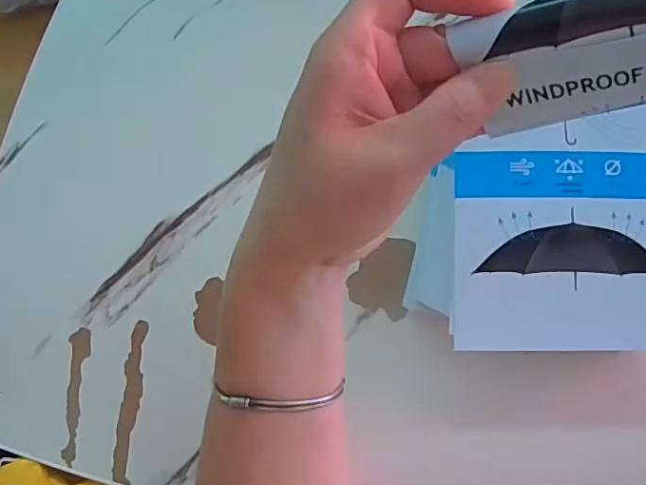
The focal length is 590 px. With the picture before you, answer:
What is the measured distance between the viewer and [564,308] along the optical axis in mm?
266

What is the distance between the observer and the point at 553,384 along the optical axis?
0.909ft

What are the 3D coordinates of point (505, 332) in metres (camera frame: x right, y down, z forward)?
(0.088, 0.043, 0.271)

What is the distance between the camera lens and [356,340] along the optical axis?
31.3cm

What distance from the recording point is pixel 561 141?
289 millimetres

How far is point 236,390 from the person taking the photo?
23.1 cm

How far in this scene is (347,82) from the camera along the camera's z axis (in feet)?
0.62

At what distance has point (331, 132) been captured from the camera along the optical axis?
192mm

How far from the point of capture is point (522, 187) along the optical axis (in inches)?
11.36

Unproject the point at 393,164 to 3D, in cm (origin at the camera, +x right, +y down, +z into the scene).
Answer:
(2.2, -2.6, 18.8)

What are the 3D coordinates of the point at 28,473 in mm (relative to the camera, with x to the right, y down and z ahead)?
(-204, 145, 336)

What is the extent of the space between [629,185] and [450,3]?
155 millimetres

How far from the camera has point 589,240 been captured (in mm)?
273
